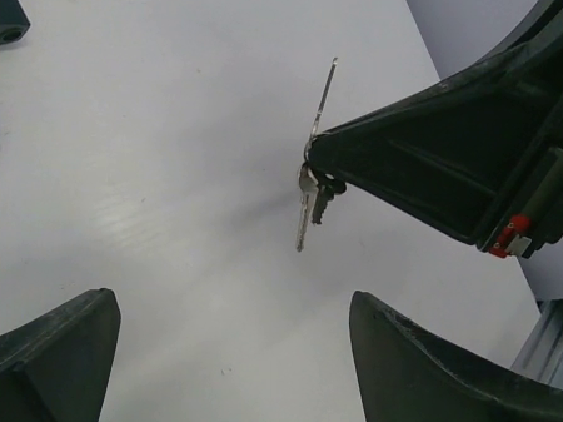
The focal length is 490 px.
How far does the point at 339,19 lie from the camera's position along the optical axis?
0.52 meters

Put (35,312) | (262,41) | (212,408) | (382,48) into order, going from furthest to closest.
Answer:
(382,48), (262,41), (212,408), (35,312)

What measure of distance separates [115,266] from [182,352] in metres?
0.06

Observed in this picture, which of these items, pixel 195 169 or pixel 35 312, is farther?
pixel 195 169

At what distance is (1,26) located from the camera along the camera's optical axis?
238 millimetres

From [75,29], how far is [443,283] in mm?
398

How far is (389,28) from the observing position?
1.947 ft

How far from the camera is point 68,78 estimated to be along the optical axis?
0.28 m

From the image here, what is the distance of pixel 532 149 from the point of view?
7.58 inches

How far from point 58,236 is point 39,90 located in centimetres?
8.3

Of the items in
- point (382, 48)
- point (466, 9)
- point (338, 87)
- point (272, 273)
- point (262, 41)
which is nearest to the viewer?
point (272, 273)

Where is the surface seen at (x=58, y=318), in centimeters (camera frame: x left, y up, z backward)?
(5.2, -2.5, -10.8)

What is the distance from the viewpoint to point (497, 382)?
0.08 meters

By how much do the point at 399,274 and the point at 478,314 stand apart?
5.67 inches

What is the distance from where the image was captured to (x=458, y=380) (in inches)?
3.19

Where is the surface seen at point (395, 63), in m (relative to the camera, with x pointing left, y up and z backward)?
(-0.128, 0.166, -0.576)

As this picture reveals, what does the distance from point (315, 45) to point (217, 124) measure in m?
0.17

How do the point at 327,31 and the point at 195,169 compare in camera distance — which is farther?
the point at 327,31

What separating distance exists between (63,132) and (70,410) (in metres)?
0.20

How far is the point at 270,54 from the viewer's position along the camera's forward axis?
16.45 inches

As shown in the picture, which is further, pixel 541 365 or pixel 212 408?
pixel 541 365

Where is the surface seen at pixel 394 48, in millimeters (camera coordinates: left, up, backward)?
(-129, 186, -586)

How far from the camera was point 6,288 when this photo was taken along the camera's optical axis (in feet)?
0.72
